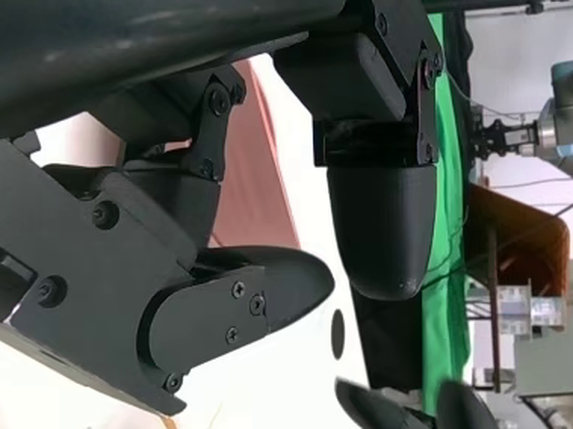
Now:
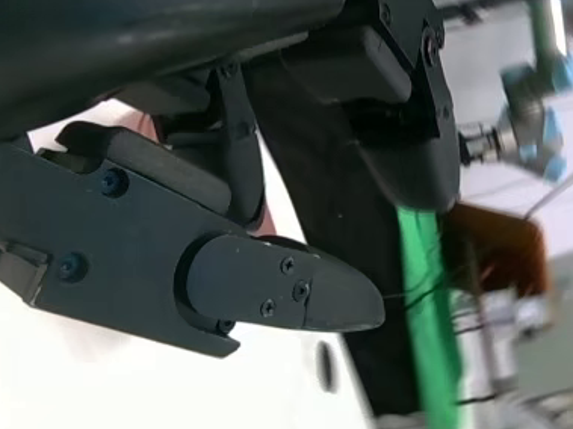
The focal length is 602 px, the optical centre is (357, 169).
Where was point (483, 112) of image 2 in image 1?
[527, 104]
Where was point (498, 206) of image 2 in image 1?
[527, 200]
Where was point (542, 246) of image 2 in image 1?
[565, 248]
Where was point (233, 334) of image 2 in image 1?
hidden
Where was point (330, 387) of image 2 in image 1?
[340, 350]
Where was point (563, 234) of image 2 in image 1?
out of view
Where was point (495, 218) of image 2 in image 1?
[522, 212]
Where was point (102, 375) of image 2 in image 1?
hidden
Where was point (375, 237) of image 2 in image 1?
hidden
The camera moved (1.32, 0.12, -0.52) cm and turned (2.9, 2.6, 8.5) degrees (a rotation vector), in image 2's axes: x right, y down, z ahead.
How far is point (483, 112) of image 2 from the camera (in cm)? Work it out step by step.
Match in image 1: (527, 104)
Lens distortion: small
Without the rotation = (527, 104) rotated by (-2.9, -2.6, -8.5) degrees = (488, 113)
Disparity in x = 488 − 483 = 5 px, too small to triangulate
Depth by eye ≈ 207.1 cm
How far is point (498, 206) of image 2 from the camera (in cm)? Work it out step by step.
Match in image 1: (527, 200)
Lens distortion: small
Without the rotation = (527, 200) rotated by (-2.9, -2.6, -8.5) degrees = (503, 207)
Disparity in x = 503 − 498 = 5 px, too small to triangulate
Depth by eye ≈ 217.9 cm
